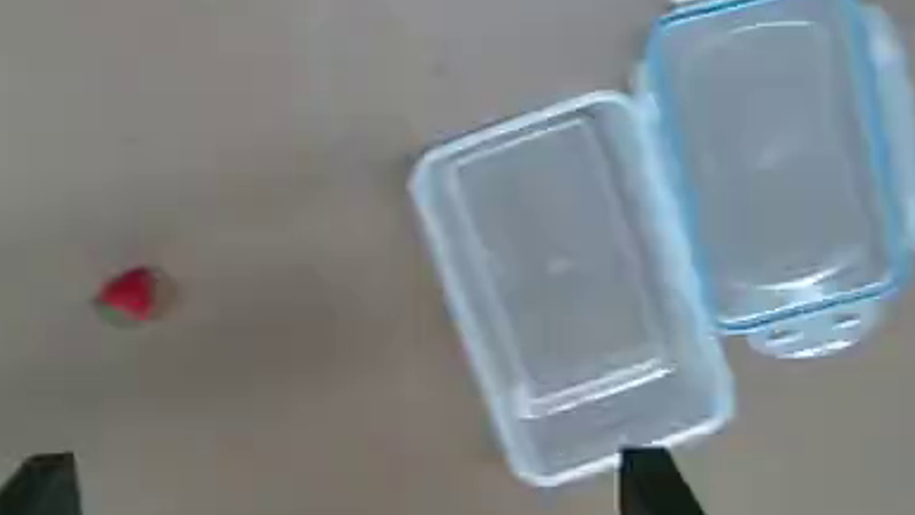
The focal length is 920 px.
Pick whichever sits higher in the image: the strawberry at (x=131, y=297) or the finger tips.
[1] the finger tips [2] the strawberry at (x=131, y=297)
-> 2
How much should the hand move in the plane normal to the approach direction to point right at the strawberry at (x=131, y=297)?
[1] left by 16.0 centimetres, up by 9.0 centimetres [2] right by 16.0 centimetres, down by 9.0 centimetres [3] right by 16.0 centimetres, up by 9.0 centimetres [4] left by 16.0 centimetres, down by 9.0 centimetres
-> 4
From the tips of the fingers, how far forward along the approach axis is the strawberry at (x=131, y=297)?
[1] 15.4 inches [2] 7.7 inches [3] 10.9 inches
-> 1
